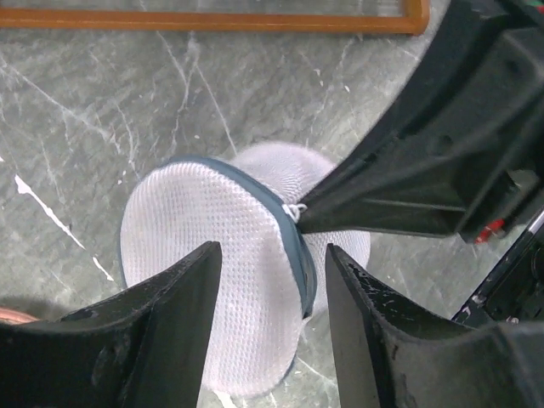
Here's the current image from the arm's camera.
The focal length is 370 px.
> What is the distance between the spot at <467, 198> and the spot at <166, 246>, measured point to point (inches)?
5.9 inches
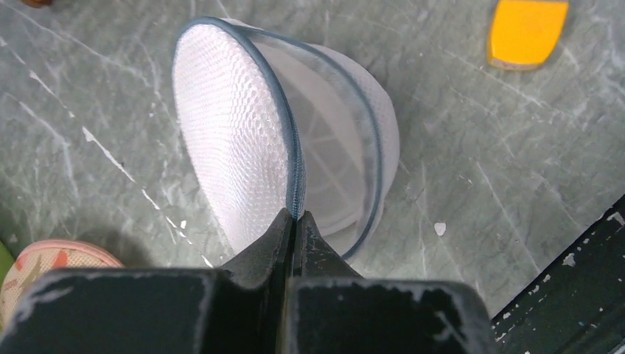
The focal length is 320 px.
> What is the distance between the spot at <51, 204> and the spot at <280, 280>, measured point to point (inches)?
17.0 inches
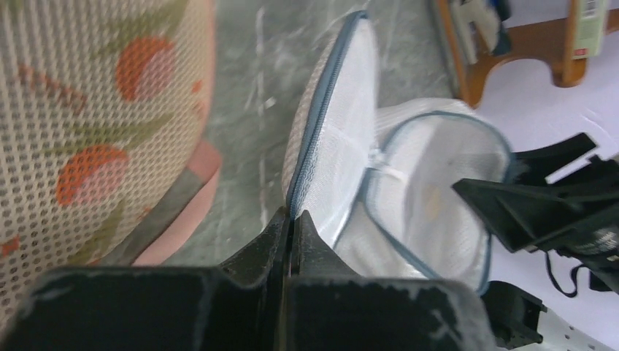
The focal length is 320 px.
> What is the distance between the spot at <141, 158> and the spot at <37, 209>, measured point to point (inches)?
1.6 inches
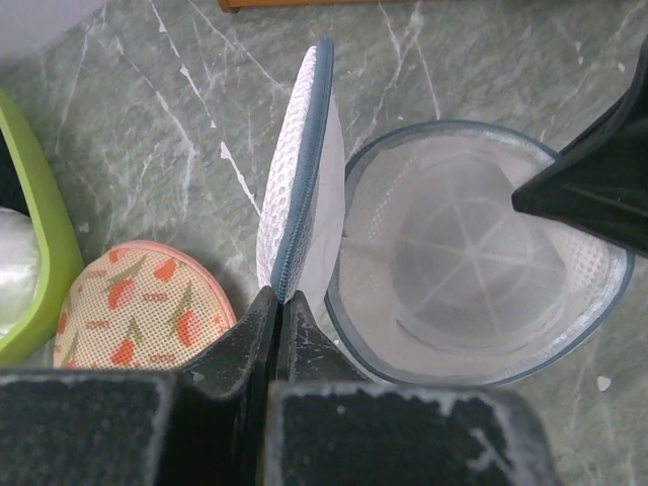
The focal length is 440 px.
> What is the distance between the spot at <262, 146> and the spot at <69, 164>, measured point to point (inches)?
9.4 inches
